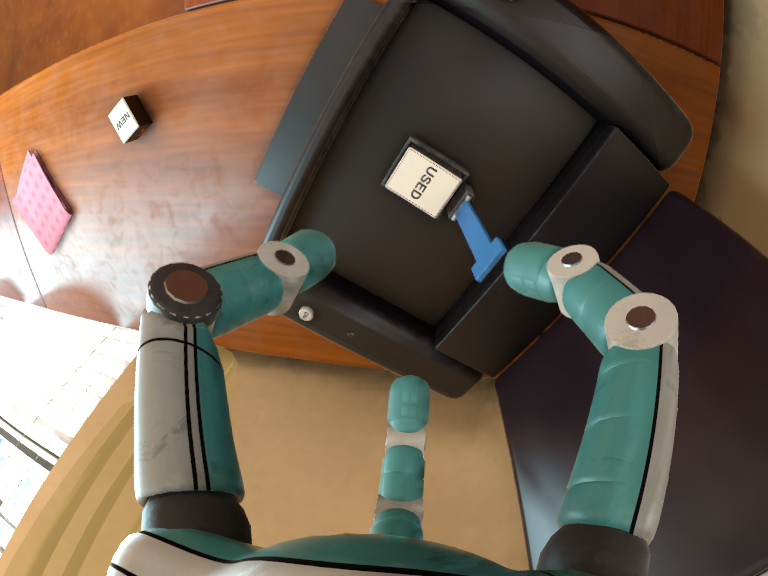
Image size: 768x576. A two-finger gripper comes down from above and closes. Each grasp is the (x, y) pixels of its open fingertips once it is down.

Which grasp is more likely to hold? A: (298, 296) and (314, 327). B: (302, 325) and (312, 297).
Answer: B

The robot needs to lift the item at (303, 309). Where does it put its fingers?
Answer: [[288, 308], [326, 316]]

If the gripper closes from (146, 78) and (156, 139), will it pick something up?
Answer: No

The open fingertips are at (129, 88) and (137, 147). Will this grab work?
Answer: Yes

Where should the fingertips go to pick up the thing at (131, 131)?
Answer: [[123, 91], [146, 146]]

